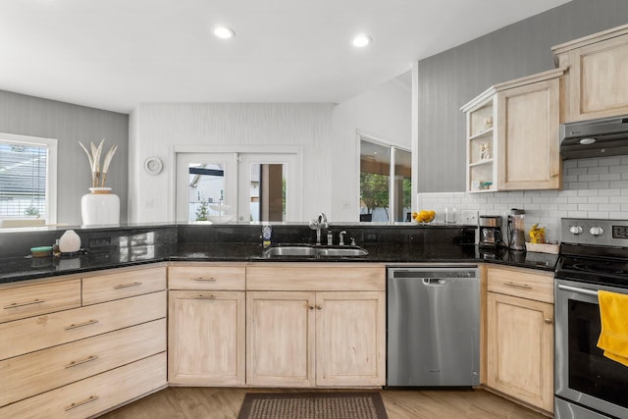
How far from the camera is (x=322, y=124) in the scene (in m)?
4.95

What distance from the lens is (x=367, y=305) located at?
2074 millimetres

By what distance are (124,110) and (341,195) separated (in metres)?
3.80

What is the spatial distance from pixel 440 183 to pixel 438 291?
1535mm

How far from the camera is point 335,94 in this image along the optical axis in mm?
4582

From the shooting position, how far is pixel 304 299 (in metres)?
2.07

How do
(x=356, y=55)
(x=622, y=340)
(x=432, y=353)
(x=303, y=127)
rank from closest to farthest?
(x=622, y=340), (x=432, y=353), (x=356, y=55), (x=303, y=127)

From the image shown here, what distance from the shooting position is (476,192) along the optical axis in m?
2.80

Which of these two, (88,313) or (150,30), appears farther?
(150,30)

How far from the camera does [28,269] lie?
170cm

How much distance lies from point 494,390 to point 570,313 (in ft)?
2.33

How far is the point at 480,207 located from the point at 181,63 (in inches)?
133

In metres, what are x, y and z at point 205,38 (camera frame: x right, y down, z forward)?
(-1.01, -1.58, 3.07)

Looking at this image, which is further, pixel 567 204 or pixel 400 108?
pixel 400 108

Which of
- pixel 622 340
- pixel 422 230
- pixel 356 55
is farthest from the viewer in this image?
pixel 356 55

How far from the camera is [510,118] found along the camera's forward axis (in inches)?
92.1

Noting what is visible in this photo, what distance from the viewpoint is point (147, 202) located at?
16.7 feet

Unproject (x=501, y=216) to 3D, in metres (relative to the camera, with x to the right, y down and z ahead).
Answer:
(1.55, 0.06, 2.72)

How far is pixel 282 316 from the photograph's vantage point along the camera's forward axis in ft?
6.81

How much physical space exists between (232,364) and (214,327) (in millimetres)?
261

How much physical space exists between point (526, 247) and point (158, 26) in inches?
138

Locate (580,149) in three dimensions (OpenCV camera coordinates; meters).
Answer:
(1.69, -0.38, 2.10)

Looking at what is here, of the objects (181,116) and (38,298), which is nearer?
(38,298)
